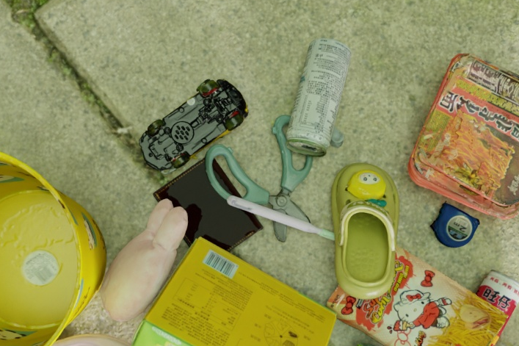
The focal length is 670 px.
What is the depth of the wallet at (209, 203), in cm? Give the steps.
Endpoints: (182, 172), (234, 247)
True size ≈ 12.2 cm
Size in pixels = √((234 - 182)² + (247 - 172)²) = 91 px
Distance from the camera = focal length · true size / size in pixels = 670 · 12.2 / 91 = 89.8 cm
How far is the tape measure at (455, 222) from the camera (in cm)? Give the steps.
Endpoints: (435, 218), (471, 239)
True size ≈ 5.7 cm
Size in pixels = √((471 - 435)² + (239 - 218)²) = 42 px
Distance from the camera = focal length · true size / size in pixels = 670 · 5.7 / 42 = 90.9 cm
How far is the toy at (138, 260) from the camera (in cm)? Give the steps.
Endpoints: (181, 207), (110, 316)
True size ≈ 16.2 cm
Size in pixels = √((181 - 110)² + (316 - 207)²) = 130 px
Distance from the camera = focal length · true size / size in pixels = 670 · 16.2 / 130 = 83.5 cm
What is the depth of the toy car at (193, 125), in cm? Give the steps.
Endpoints: (144, 159), (239, 91)
True size ≈ 15.4 cm
Size in pixels = √((239 - 144)² + (159 - 91)²) = 117 px
Distance from the camera = focal length · true size / size in pixels = 670 · 15.4 / 117 = 88.2 cm
